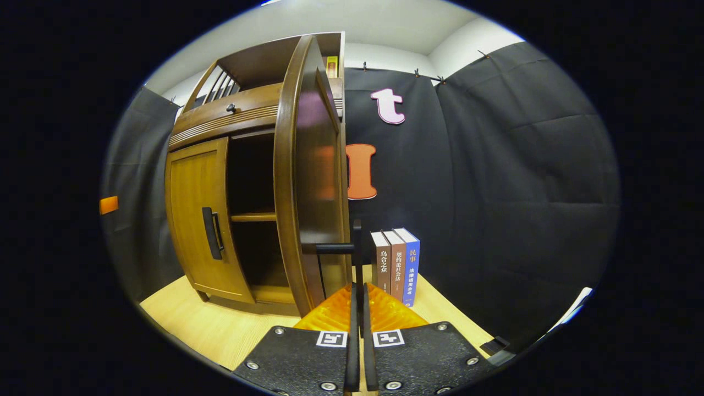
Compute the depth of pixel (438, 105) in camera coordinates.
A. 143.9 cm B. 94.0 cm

B

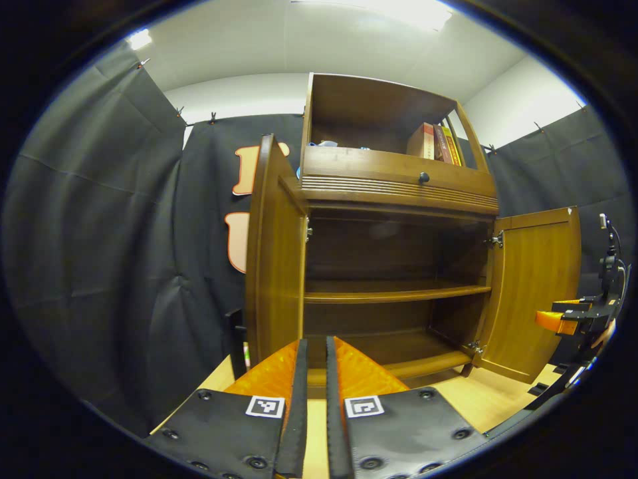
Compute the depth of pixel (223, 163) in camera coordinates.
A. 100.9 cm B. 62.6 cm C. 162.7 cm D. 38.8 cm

A

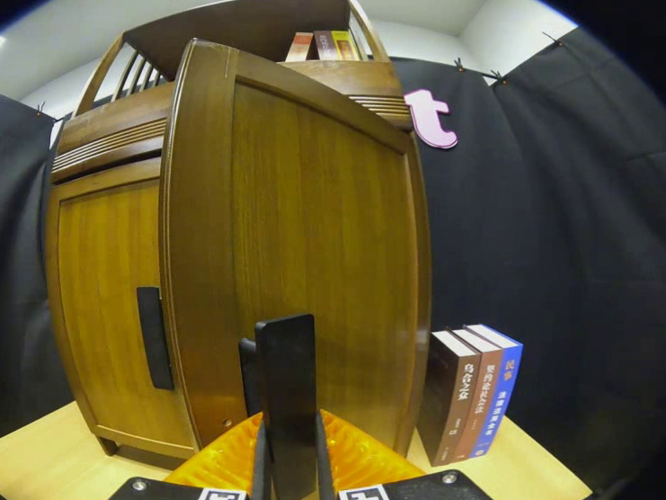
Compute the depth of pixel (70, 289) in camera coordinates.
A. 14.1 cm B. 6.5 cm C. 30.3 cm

C

